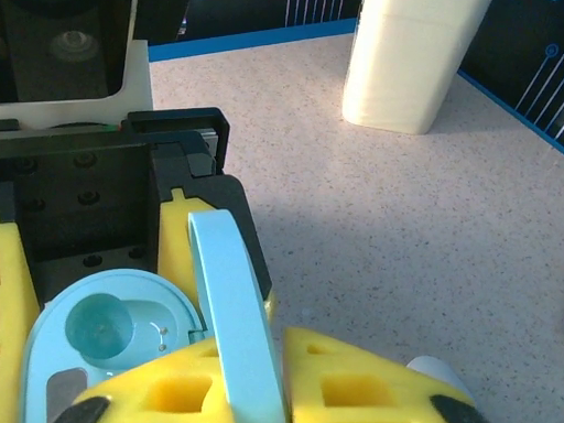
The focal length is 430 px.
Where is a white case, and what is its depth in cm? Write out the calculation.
Location: (424, 7)
Endpoints: (358, 21), (469, 43)
Span in pixels = sqrt((469 - 358)^2 + (43 - 21)^2) = 113 px
Real span: about 12.4 cm
Depth = focal length * real span / span in pixels = 430 * 12.4 / 113 = 47.2 cm
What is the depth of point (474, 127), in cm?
58.6
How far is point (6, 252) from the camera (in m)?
0.102
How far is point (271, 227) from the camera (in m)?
0.442
